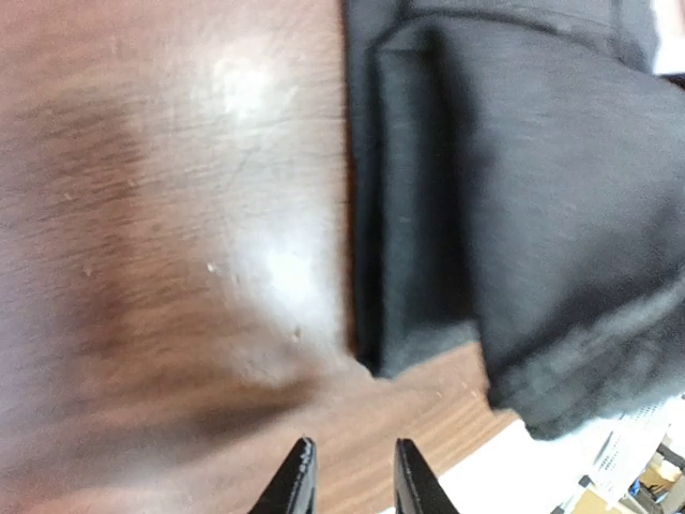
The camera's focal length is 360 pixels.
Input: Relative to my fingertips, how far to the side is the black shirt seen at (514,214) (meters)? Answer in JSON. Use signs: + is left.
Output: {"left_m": -0.034}
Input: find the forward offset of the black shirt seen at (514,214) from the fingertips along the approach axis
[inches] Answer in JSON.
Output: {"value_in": 0.3}
